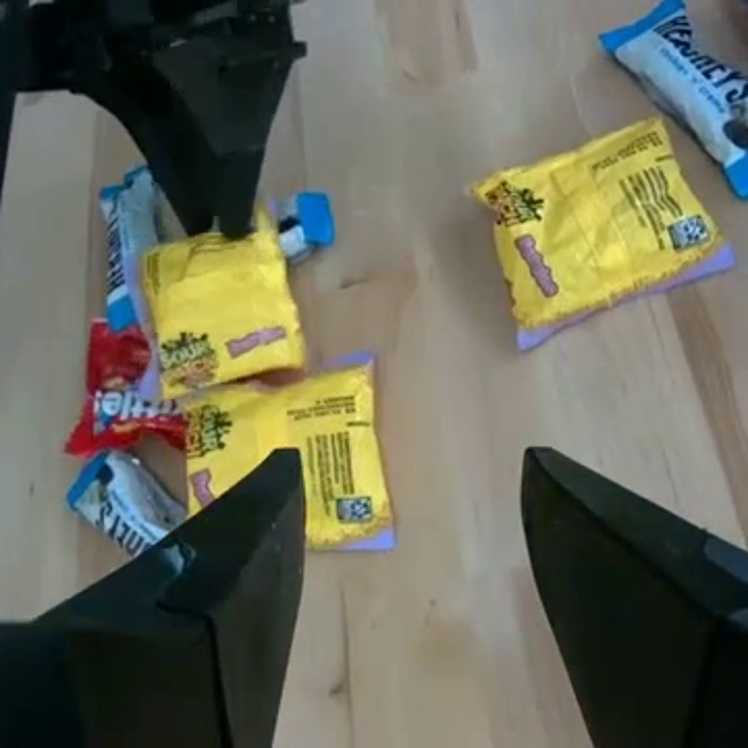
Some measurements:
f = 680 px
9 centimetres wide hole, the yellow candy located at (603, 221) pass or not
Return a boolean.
True
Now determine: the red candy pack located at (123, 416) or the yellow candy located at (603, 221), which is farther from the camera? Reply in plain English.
It would be the red candy pack.
